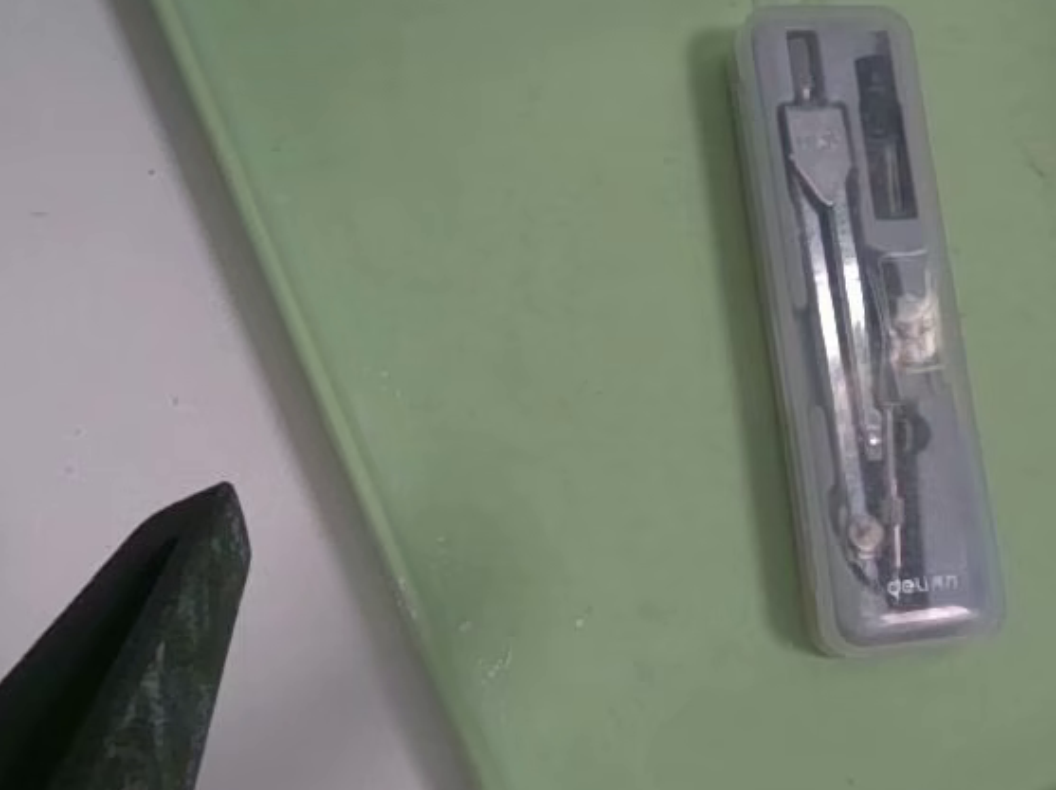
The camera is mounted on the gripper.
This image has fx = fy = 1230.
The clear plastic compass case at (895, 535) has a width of 1.4in.
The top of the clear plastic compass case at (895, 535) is 0.6in above the table.
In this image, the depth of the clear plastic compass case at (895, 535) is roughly 8.8in.
